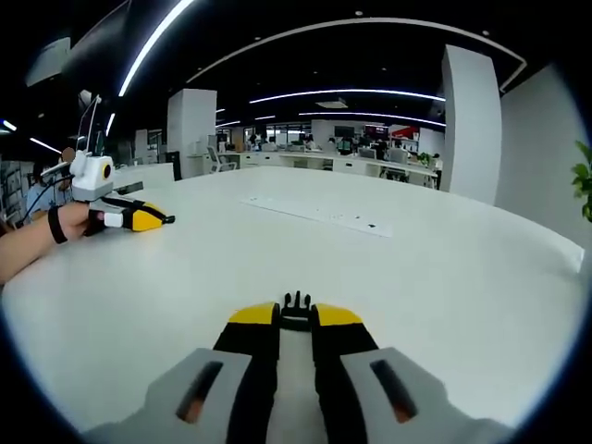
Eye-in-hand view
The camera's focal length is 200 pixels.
What's the depth of the white table located at (x=444, y=306) in this frame? Use cm. No need to be exact. Return JSON. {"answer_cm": 12}
how far away is the flat white strip located at (x=318, y=215) from pixel (x=142, y=297)
Use cm. No need to be exact. Return JSON. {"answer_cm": 29}
i need the depth for the red sign located at (x=403, y=132)
Use cm. No need to be exact. Return JSON. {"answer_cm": 444}
From the camera, how far is the flat white strip located at (x=318, y=215)? Use cm. No need to be exact. Return JSON. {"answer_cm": 34}
From the camera's viewpoint, is pixel (x=142, y=297) closer in than pixel (x=171, y=189)? Return JSON. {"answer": true}
What's the camera depth reading for pixel (x=362, y=237)? Use cm. No need to be exact. Return JSON. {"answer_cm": 27}
Need depth of pixel (x=216, y=309) from the camera. Use cm. No need to be exact. Return JSON. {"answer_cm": 13}
